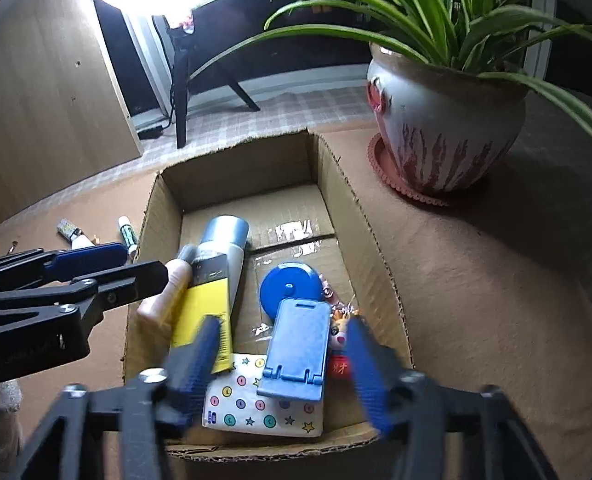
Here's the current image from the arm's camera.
- proximity winner pixel (326, 48) vs pixel (451, 172): pixel (451, 172)
- relative depth pixel (140, 138) wrt pixel (390, 460): 32.0 cm
- camera-to-pixel (500, 230) distance: 24.2 cm
- range to pixel (271, 194): 30.2 cm
- distance from camera to pixel (65, 381): 19.5 cm
- 3D dist pixel (451, 172) to pixel (390, 460): 24.0 cm
